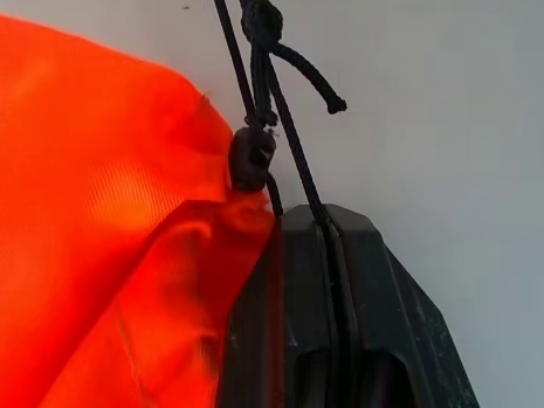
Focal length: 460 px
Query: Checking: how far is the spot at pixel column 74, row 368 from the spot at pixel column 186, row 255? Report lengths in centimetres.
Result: About 2.9 centimetres
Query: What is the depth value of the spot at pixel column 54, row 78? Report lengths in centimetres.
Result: About 9.9 centimetres
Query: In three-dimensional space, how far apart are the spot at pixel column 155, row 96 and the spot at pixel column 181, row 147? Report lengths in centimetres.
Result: About 1.4 centimetres
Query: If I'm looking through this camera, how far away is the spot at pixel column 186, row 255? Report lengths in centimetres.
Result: About 8.9 centimetres
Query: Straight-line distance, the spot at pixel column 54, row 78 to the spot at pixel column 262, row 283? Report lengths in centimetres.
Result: About 6.7 centimetres
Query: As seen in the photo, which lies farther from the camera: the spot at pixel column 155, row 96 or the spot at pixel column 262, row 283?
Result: The spot at pixel column 155, row 96
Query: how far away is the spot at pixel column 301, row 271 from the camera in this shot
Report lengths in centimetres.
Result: About 7.1 centimetres
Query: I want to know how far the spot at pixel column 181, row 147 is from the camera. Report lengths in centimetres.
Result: About 9.1 centimetres
